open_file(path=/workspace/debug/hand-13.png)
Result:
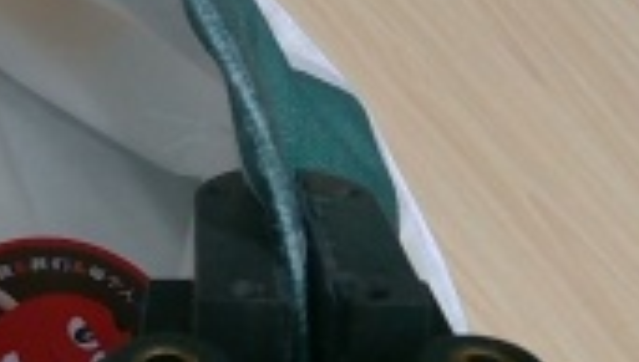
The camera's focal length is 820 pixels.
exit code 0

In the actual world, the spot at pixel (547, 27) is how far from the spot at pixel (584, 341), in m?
approx. 0.164 metres
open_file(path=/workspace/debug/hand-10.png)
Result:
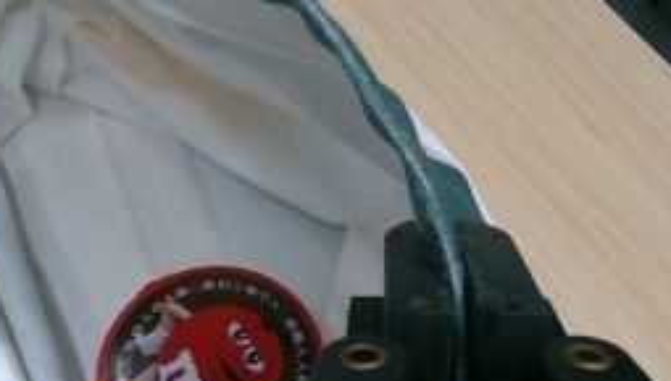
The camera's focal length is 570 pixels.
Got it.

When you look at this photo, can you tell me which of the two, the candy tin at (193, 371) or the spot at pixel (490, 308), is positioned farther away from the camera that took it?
the candy tin at (193, 371)
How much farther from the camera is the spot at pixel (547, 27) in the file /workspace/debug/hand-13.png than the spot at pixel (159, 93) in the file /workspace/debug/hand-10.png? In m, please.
0.135 metres
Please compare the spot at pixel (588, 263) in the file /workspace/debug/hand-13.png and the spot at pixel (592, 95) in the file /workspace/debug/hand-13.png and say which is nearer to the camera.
the spot at pixel (588, 263) in the file /workspace/debug/hand-13.png
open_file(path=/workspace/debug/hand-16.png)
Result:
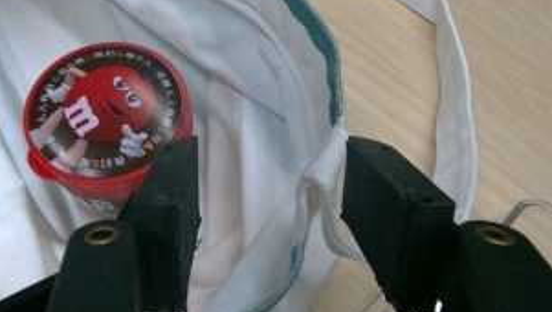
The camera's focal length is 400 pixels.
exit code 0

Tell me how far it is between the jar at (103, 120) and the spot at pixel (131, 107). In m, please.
approx. 0.011 metres
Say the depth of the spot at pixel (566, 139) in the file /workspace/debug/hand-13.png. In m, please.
approx. 0.383 metres
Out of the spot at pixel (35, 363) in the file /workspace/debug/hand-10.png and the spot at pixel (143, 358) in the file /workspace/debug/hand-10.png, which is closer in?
the spot at pixel (143, 358) in the file /workspace/debug/hand-10.png
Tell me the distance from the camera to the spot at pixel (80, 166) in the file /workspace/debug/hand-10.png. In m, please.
approx. 0.277 metres
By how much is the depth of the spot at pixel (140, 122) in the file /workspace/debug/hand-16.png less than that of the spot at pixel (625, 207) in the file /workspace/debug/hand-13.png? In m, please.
0.229 metres
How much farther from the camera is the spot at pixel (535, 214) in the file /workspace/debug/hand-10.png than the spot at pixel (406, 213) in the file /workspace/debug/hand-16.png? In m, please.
0.241 metres
